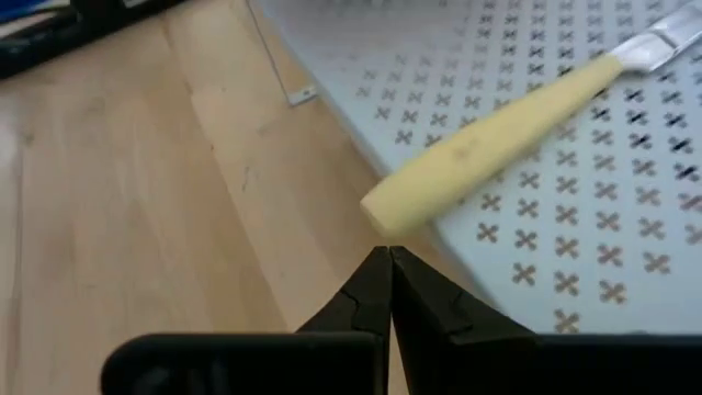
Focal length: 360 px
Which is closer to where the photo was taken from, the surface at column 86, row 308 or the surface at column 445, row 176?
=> the surface at column 445, row 176
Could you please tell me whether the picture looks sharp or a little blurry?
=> The picture looks soft and a little blurry.
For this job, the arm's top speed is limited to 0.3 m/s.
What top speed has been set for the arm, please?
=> 0.3 m/s
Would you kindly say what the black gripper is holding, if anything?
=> It doesn't appear to be holding anything.
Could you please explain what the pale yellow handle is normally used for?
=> It is normally used for holding the utensil by hand.
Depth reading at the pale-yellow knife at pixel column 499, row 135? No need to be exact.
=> roughly 5 inches
